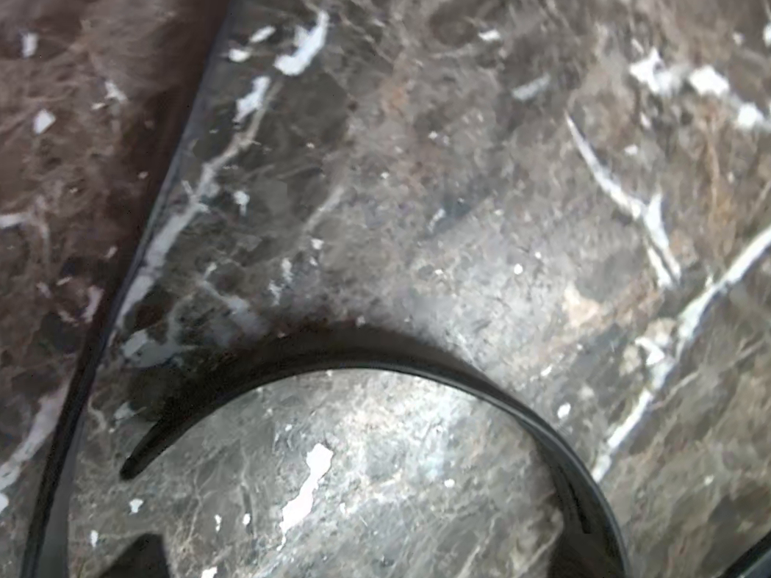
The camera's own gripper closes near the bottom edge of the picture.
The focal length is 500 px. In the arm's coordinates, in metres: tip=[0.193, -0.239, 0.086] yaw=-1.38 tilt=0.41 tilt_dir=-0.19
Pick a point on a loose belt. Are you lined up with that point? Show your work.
Loose belt: pixel (45, 537)
Spot straight below the gripper: (323, 421)
Offset right in the picture ~ -0.087 m
Offset up in the picture ~ -0.029 m
Picture right, in the arm's axes = (cos(yaw), sin(yaw)) = (cos(-1.38), sin(-1.38)) = (0.190, -0.982)
Picture up, in the arm's axes = (-sin(yaw), cos(yaw)) = (0.982, 0.190)
Move = offset right * picture right + offset up * picture up = -0.087 * (0.190, -0.982) + (-0.029) * (0.982, 0.190) = (-0.045, 0.080) m
Target = tip + move = (0.193, -0.239) + (-0.045, 0.080) = (0.148, -0.159) m
Length of the move = sqrt((-0.045)**2 + 0.080**2) = 0.092 m
Lined up (within 0.02 m)? 0.092 >= 0.02, so no
